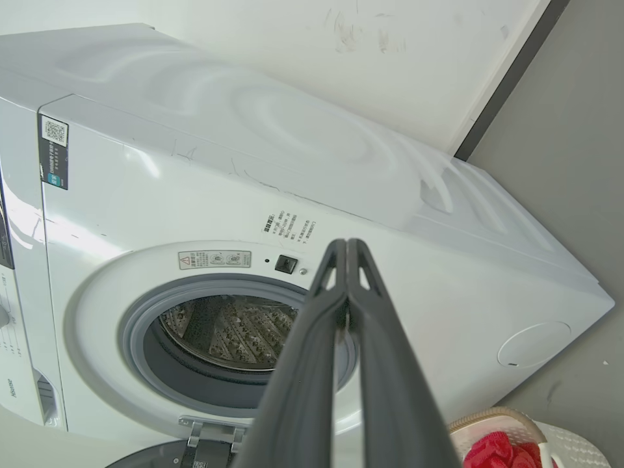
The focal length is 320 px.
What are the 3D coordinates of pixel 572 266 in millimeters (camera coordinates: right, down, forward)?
(411, 51, 465)

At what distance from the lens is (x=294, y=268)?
392 mm

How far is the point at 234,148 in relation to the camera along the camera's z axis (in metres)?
0.35

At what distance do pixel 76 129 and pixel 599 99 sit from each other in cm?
80.5

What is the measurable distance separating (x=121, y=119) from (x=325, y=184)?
0.671 feet

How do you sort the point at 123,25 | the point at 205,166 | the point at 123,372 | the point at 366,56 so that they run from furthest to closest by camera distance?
the point at 366,56
the point at 123,25
the point at 123,372
the point at 205,166

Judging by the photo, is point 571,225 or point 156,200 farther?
point 571,225

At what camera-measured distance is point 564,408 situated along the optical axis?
18.16 inches

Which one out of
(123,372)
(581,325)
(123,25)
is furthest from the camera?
(123,25)

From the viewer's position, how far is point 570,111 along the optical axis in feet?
1.98

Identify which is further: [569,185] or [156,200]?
[569,185]

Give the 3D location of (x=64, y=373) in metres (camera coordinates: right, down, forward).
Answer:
(-0.361, 0.204, 0.497)

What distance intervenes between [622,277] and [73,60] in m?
0.79

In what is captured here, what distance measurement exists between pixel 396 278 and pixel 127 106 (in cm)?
33.9

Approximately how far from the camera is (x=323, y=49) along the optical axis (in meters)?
0.79

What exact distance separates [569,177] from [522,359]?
1.194 ft

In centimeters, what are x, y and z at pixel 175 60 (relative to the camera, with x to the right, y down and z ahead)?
(-22.0, -28.0, 53.5)

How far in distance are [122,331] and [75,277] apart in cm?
11.5

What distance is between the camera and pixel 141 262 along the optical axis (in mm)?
387

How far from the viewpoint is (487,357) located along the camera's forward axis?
46.7 centimetres

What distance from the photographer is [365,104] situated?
0.85 metres

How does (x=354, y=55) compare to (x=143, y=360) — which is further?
(x=354, y=55)

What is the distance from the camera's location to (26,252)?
0.37 metres
